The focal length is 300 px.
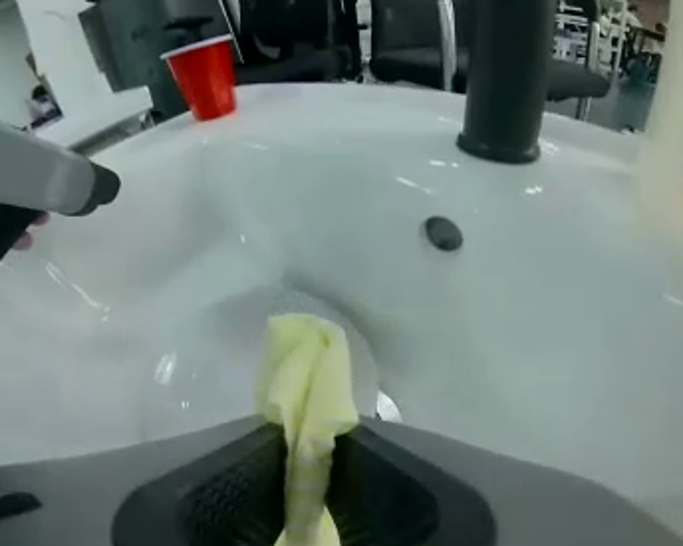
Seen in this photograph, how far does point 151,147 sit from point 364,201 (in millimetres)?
229

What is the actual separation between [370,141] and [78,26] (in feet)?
5.628

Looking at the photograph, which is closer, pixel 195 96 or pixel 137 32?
pixel 195 96

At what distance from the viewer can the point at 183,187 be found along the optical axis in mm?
250

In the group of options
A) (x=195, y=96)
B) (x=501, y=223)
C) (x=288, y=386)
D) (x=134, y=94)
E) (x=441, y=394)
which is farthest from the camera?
(x=134, y=94)

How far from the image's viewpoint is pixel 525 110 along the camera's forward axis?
11.9cm

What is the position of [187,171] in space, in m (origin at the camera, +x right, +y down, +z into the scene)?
(-0.140, -0.093, 0.245)

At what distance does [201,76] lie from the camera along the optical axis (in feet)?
0.797

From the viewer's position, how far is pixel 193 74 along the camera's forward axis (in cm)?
23.9

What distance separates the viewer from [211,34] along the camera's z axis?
3.010 ft

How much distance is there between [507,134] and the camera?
0.128m

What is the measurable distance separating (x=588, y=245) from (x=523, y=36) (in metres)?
0.092

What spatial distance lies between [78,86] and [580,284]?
182.2 centimetres

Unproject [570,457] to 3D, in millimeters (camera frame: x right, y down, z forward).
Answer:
(121, 96, 123)

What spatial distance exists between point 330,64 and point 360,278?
2.637 feet

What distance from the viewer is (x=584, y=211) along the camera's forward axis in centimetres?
11.0

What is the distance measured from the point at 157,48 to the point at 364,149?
1297 mm

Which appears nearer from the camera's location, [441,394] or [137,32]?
[441,394]

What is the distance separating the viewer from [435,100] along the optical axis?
20.0cm

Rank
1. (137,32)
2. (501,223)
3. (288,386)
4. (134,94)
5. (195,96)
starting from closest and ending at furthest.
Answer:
1. (288,386)
2. (501,223)
3. (195,96)
4. (134,94)
5. (137,32)

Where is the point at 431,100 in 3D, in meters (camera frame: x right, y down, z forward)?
(0.069, -0.128, 0.201)

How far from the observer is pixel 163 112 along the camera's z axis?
107.1 centimetres

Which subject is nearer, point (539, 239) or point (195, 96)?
point (539, 239)
